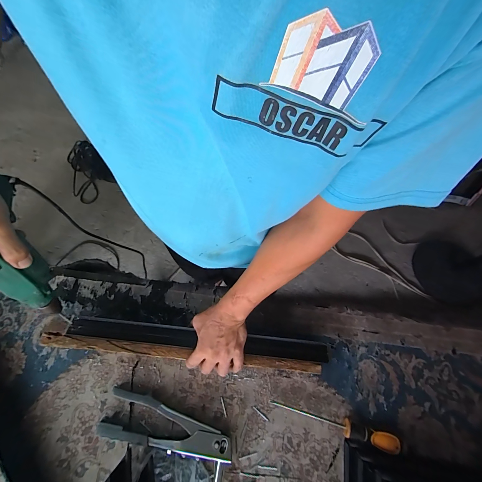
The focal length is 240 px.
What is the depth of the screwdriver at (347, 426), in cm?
45.9
